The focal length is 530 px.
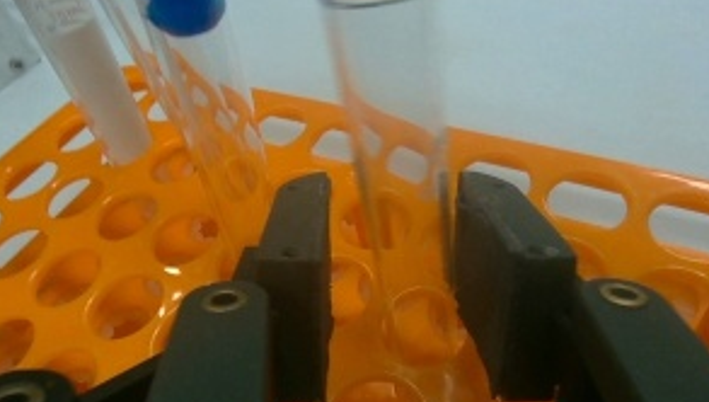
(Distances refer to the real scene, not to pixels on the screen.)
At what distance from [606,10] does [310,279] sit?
24.7 cm

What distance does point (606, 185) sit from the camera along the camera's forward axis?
0.421 ft

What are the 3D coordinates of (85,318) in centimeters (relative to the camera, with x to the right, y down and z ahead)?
(-6.4, 2.8, 12.4)

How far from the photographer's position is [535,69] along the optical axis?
0.780 feet

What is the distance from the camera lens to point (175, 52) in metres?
0.089

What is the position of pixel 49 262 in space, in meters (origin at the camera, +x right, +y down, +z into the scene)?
(-0.081, 0.016, 0.139)

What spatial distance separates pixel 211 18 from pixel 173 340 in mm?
51

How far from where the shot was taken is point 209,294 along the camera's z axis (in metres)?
0.072

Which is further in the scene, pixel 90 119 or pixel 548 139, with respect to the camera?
pixel 548 139

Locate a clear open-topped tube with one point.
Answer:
[393,115]

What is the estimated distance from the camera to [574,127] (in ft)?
0.683

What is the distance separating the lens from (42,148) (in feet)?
0.575

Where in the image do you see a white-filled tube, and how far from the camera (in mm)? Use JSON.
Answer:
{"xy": [68, 42], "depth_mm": 135}

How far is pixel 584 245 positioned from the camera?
0.380 ft

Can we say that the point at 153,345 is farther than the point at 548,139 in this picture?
No

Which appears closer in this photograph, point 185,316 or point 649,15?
point 185,316

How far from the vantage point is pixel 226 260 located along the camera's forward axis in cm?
13.0

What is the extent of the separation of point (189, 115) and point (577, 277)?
0.240 feet

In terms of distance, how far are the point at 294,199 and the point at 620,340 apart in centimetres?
5.6
